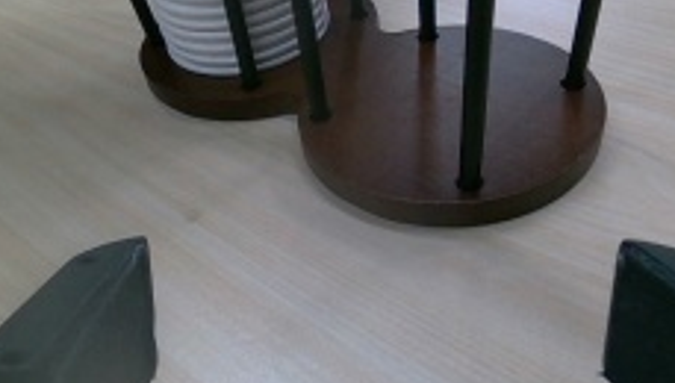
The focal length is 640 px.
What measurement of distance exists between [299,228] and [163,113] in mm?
97

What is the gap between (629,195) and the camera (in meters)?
0.20

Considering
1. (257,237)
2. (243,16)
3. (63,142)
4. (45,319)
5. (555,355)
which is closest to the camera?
(45,319)

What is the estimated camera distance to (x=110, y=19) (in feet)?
1.13

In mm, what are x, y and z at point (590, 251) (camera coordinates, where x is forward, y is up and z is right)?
(189, -18, 74)

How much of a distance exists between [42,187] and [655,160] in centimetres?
22.1

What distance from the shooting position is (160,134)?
10.23 inches

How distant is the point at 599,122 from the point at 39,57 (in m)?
0.26

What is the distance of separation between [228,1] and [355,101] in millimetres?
57

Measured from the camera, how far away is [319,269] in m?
0.20

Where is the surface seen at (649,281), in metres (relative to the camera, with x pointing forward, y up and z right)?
(0.074, -0.010, 0.036)

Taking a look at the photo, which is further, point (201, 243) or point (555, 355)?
point (201, 243)

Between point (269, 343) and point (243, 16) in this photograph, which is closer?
point (269, 343)

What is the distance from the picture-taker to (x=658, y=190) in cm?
20.4

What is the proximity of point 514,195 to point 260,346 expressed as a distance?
8.8cm

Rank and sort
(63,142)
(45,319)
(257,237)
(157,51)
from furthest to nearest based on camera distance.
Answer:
(157,51) → (63,142) → (257,237) → (45,319)

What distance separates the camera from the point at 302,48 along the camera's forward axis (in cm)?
21.6

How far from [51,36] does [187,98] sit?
0.416 ft

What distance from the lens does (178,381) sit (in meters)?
0.17

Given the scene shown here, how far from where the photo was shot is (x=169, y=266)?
0.20 m

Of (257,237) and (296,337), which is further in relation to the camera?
(257,237)

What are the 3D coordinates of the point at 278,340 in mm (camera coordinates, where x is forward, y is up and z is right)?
(178, -42, -17)

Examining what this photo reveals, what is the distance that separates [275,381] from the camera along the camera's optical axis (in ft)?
0.55
